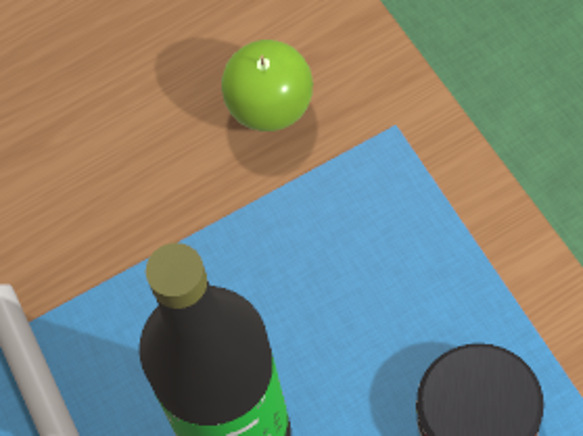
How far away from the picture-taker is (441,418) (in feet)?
3.287

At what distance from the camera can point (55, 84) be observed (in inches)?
46.33

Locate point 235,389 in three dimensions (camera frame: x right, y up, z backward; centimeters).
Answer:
(-3.2, -9.8, -85.6)

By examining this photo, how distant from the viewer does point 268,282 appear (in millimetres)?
1091

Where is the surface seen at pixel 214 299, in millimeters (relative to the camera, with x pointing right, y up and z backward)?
(-42, -44, -810)

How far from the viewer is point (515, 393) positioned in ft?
3.299

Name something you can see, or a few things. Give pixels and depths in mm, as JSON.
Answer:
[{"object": "can", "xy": [479, 407], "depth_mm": 1003}, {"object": "bottle", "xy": [214, 372], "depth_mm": 841}]

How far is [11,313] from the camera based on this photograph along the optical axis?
1069 mm

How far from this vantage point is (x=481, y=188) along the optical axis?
1.111 meters

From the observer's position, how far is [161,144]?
3.763 ft

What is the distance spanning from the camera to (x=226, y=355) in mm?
839
